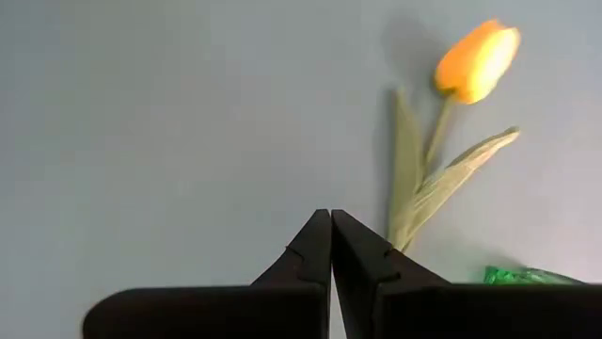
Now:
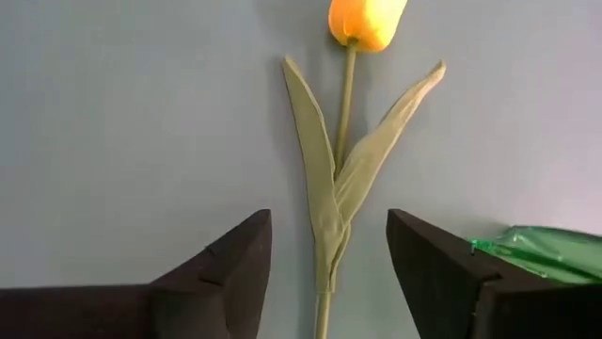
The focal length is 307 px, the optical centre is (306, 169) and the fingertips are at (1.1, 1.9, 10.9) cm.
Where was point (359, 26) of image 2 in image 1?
[459, 87]
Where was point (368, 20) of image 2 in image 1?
[467, 85]
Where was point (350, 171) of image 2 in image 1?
[428, 192]
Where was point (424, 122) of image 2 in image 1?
[490, 171]
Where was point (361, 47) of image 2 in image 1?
[456, 99]
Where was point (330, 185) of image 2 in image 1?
[411, 197]
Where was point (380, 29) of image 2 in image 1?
[474, 92]
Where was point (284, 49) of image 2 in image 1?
[395, 80]
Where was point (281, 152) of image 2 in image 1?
[377, 160]
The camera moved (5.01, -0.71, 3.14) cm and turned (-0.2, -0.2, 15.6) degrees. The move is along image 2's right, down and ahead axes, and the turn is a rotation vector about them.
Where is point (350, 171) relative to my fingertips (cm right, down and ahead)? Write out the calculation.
Same point in image 1: (428, 192)
Lens distortion: small
Without the rotation = (428, 192) rotated by (0.2, 0.2, -15.6) degrees = (431, 157)
Shift in x = 431 − 350 = 81 px
Pixels from centre = 431 − 306 = 125 px
Depth = (focal length × move right − pixels from centre × move ahead) ÷ shift = (307 × 5.01 − 125 × 3.14) ÷ 81 = (1538.07 − 392.5) ÷ 81 = 1145.57 ÷ 81 = 14.1 cm
Right of the camera = (x − centre x) × depth ÷ focal length = (350 − 306) × 14.1 ÷ 307 = 2.0 cm
Down from the camera = (y − centre y) × depth ÷ focal length = (171 − 169) × 14.1 ÷ 307 = 0.1 cm
Offset = (right, down, depth) − fingertips = (2.0, 0.1, 14.1) − (1.1, 1.9, 10.9) = (0.9, -1.8, 3.2) cm
Between the fingers? no
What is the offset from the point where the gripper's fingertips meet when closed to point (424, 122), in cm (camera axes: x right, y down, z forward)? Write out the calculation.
Same point in image 1: (490, 171)
Lens distortion: small
Without the rotation = (490, 171) rotated by (0.2, 0.2, -15.6) degrees = (485, 120)
Shift in x = 485 − 424 = 61 px
Pixels from centre = 485 − 306 = 179 px
Depth = (focal length × move right − pixels from centre × move ahead) ÷ shift = (307 × 5.01 − 179 × 3.14) ÷ 61 = (1538.07 − 562.06) ÷ 61 = 976.01 ÷ 61 = 16.0 cm
Right of the camera = (x − centre x) × depth ÷ focal length = (424 − 306) × 16.0 ÷ 307 = 6.1 cm
Down from the camera = (y − centre y) × depth ÷ focal length = (122 − 169) × 16.0 ÷ 307 = -2.4 cm
Offset = (right, down, depth) − fingertips = (6.1, -2.4, 16.0) − (1.1, 1.9, 10.9) = (5.0, -4.3, 5.1) cm
Between the fingers? no
